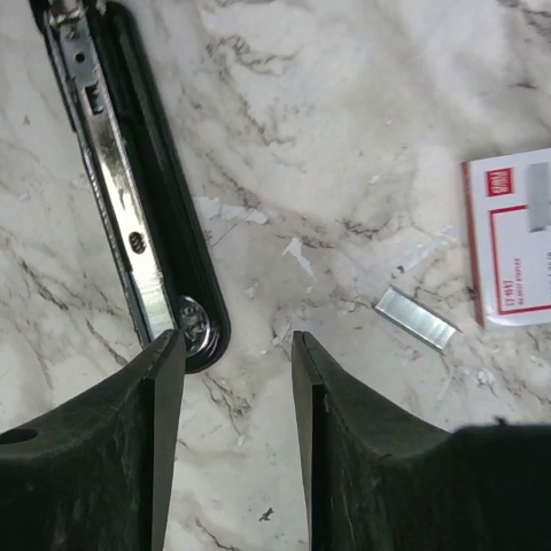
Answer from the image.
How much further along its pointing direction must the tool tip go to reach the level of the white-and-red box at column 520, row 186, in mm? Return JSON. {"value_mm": 68}
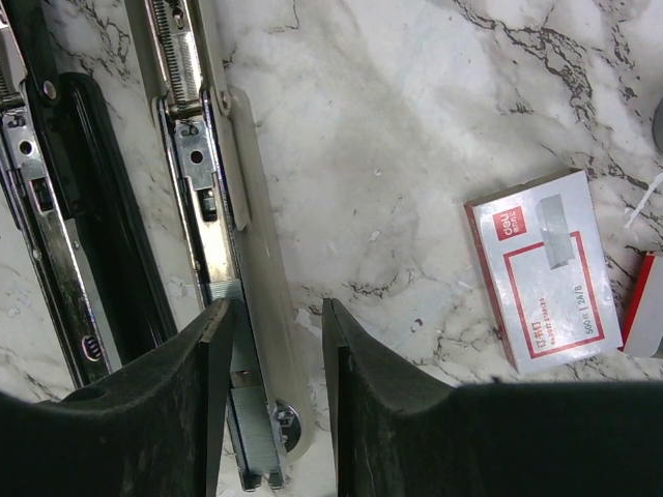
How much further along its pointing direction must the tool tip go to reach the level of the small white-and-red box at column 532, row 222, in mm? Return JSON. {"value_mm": 26}
